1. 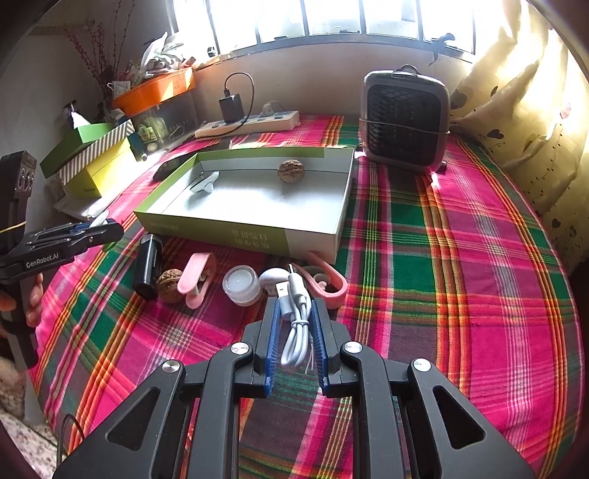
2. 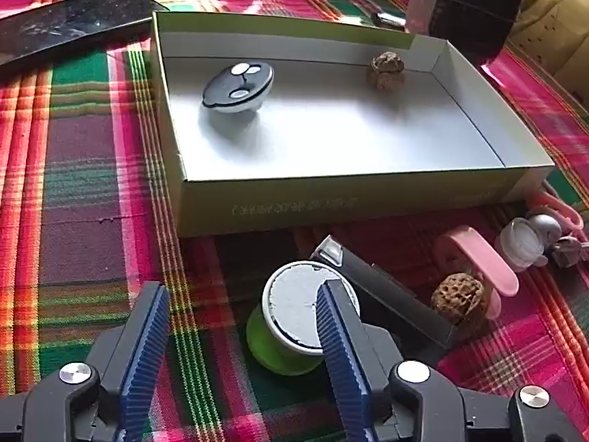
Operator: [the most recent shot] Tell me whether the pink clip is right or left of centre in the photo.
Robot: right
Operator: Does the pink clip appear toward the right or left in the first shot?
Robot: left
